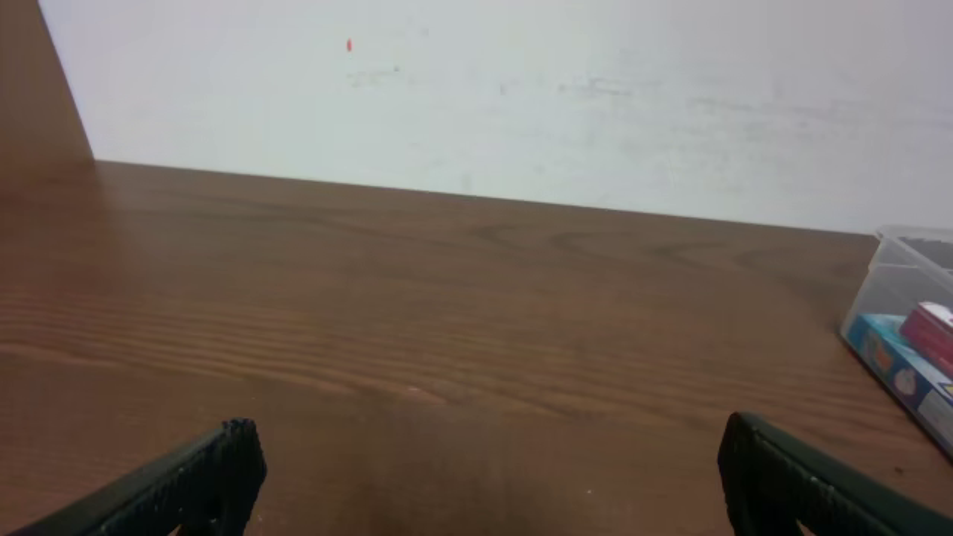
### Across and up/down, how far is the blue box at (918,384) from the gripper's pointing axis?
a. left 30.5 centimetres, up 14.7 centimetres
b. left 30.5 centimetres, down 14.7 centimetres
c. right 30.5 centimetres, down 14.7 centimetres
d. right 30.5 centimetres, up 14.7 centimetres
c. right 30.5 centimetres, down 14.7 centimetres

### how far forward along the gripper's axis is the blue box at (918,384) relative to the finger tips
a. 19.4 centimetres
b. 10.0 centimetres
a. 19.4 centimetres

